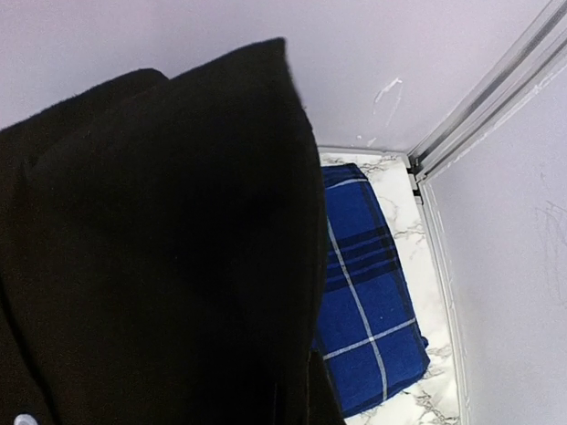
Input: When you look at this photo, can you tell me which of the two, the spot at [115, 52] or the spot at [418, 337], is positioned farther away from the camera that took it?
Output: The spot at [418, 337]
Input: What distance separates the spot at [401, 394] from the camera?
Output: 23.2 centimetres
Input: What distance is the spot at [187, 186] from the camera at?
Output: 10.1 centimetres
Input: closest to cam between the spot at [330, 227] and the spot at [406, 130]?
Output: The spot at [330, 227]
Input: Estimate depth: the spot at [549, 243].
Output: 21.4 centimetres
Input: Any idea how far the spot at [187, 186] is from the spot at [418, 337]?
Output: 21.0 centimetres
Input: Give the 3D distance separating the spot at [549, 243] and the spot at [401, 394].
Output: 19.1 centimetres
